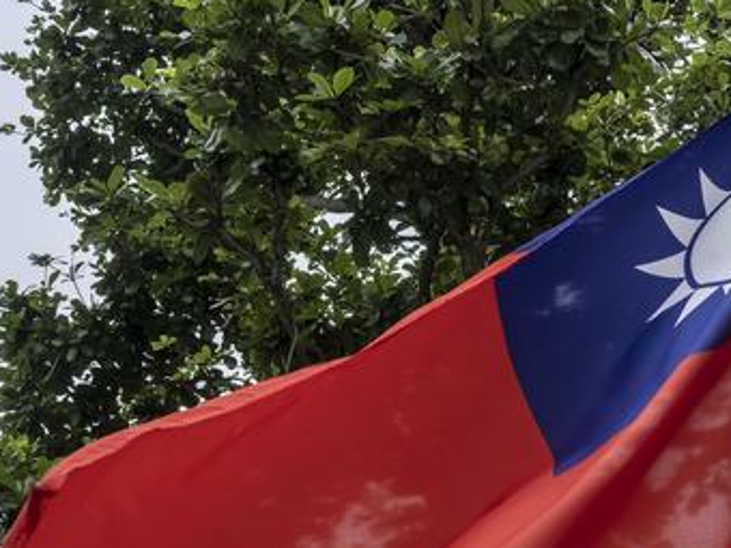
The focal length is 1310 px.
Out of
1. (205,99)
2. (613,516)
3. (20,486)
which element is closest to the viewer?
(613,516)

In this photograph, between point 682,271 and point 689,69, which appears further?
point 689,69

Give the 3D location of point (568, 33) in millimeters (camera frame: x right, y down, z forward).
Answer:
(1081, -1291, 6939)

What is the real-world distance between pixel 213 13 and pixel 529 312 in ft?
10.5

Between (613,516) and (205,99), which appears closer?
(613,516)

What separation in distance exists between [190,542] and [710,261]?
1.91 m

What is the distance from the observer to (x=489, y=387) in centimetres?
440

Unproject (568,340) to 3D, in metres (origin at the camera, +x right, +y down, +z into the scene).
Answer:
(0.69, 0.23, 4.44)

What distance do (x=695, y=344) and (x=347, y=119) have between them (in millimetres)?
3694

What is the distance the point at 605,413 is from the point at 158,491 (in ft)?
4.70

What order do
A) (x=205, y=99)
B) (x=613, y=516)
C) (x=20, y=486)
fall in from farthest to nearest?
(x=20, y=486) → (x=205, y=99) → (x=613, y=516)

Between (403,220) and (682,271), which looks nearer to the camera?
(682,271)

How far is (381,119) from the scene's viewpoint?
24.4 feet

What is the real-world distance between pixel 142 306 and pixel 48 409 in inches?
38.8

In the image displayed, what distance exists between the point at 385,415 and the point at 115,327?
580cm

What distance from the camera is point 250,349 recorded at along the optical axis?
9386mm

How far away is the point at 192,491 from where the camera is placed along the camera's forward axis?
425 cm

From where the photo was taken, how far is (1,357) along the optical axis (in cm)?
992

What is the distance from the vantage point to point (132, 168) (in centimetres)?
1050

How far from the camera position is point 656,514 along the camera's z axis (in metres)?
3.94

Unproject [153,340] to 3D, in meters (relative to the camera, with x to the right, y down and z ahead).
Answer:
(-1.49, 0.48, 9.82)

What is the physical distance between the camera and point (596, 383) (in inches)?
171

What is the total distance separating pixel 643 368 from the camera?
4256mm
